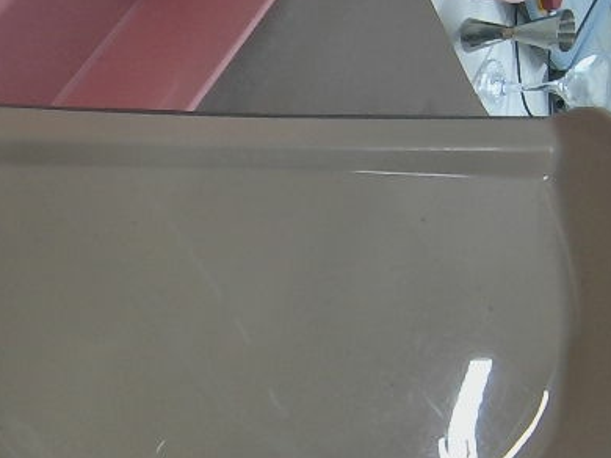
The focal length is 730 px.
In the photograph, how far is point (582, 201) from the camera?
26.8cm

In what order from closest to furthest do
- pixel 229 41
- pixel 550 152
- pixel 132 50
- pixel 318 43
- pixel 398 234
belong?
1. pixel 398 234
2. pixel 550 152
3. pixel 229 41
4. pixel 132 50
5. pixel 318 43

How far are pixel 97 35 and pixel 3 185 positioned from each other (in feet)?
0.558

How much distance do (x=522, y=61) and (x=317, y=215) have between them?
775mm

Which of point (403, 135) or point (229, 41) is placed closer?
point (403, 135)

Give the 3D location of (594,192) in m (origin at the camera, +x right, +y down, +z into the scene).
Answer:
(0.101, -0.013, 0.266)

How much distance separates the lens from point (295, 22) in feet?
1.657

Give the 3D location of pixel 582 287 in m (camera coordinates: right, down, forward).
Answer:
(0.094, 0.020, 0.257)

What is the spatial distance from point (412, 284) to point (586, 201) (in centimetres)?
7.2

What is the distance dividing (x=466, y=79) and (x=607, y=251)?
0.450 m

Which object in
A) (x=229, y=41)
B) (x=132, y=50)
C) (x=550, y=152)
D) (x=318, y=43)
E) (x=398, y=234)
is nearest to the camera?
(x=398, y=234)

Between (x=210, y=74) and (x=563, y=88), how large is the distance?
0.627 metres

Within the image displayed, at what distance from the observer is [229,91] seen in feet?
1.533

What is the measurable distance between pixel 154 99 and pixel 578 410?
219 mm

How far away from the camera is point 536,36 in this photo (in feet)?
2.686

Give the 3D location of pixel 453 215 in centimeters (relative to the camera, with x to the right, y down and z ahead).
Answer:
(5.2, -0.5, 26.1)

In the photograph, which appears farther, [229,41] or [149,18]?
[149,18]

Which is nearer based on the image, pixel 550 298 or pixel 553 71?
pixel 550 298

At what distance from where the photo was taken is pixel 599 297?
25.3 cm

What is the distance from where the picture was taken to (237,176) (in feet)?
0.826

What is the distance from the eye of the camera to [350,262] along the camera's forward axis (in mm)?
246

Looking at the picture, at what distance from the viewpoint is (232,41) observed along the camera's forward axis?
13.32 inches

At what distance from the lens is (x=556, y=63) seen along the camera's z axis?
3.189 ft
